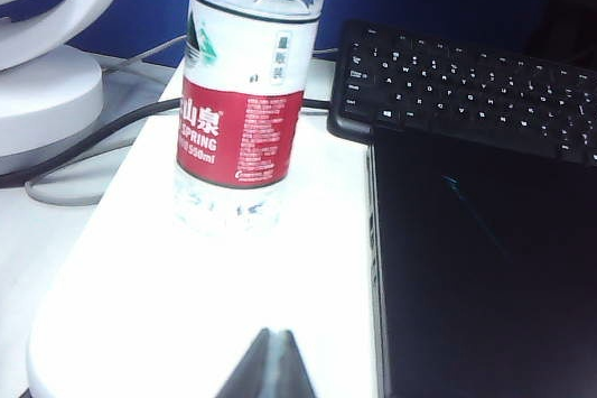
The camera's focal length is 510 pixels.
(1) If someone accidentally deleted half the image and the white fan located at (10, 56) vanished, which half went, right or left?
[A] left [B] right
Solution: A
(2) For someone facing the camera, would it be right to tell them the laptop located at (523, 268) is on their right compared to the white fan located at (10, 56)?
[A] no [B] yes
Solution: A
